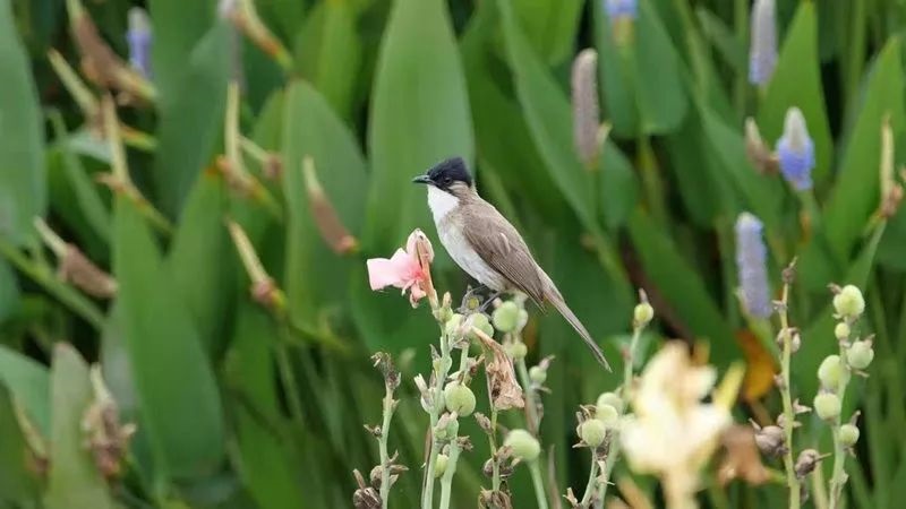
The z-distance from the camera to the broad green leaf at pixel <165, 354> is 2.0 m.
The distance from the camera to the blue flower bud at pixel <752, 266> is 1.7 m.
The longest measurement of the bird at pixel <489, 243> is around 0.2 m.
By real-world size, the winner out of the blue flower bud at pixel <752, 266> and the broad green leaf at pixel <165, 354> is the broad green leaf.
